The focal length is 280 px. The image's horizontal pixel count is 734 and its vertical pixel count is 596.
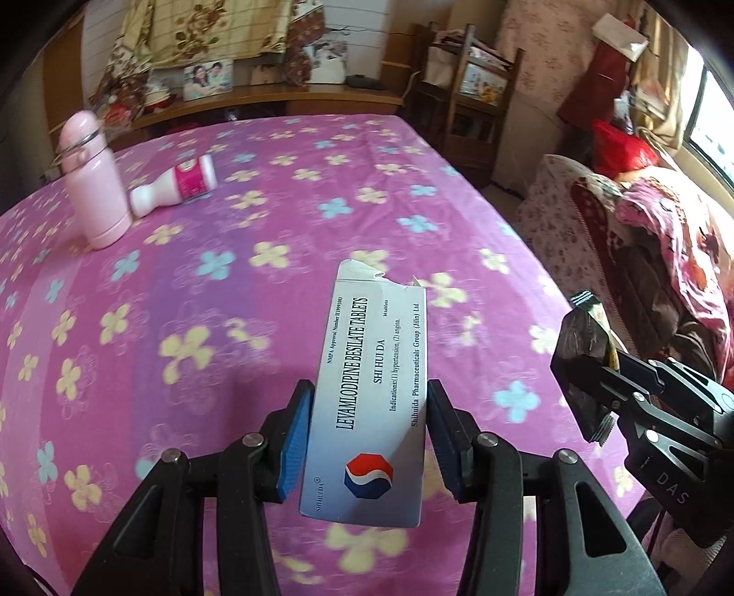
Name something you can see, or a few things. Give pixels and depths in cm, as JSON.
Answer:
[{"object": "white tablet box", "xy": [374, 381], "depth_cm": 11.0}, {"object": "pink flowered tablecloth", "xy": [230, 349], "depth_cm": 18.0}]

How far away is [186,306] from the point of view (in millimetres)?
193

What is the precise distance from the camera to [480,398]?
0.187 m

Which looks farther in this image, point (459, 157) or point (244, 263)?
point (459, 157)

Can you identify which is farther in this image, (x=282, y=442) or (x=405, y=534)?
(x=405, y=534)

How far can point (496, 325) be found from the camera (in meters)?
0.231

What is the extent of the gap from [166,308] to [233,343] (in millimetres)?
74

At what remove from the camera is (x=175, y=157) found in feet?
1.176

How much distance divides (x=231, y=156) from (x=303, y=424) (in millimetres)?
438

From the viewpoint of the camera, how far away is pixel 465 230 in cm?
31.2

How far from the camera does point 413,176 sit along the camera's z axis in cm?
37.9

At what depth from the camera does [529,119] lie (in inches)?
42.40

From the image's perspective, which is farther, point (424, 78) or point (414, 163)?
point (424, 78)

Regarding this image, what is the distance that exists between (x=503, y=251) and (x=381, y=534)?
30.8 centimetres

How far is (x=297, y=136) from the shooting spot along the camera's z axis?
0.431m

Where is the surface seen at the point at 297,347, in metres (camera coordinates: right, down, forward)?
(-0.048, 0.022, 0.191)

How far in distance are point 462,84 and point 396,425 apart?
1468mm

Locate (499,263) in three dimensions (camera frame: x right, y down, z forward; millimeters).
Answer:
(149, -58, 286)
